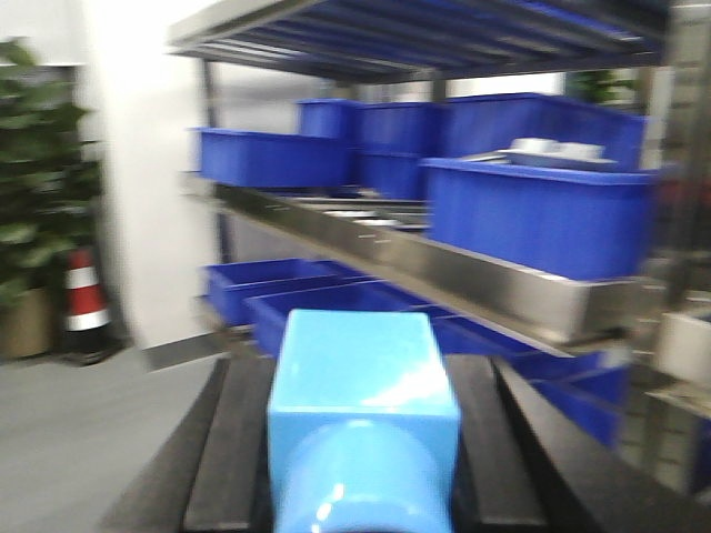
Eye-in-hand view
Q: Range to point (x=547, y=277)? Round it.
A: 0.8 meters
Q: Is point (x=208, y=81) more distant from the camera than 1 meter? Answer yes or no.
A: yes
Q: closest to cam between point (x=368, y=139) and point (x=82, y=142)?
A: point (x=368, y=139)
